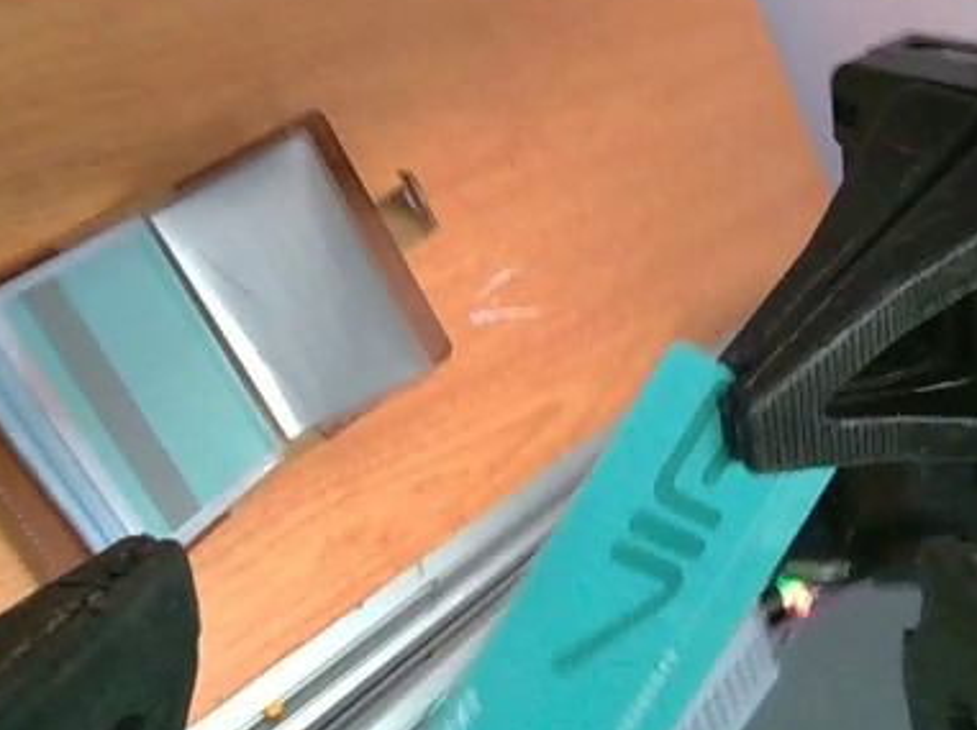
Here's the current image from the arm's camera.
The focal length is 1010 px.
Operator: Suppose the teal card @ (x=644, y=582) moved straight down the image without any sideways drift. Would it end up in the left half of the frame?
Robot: no
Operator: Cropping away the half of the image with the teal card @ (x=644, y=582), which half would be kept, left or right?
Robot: left
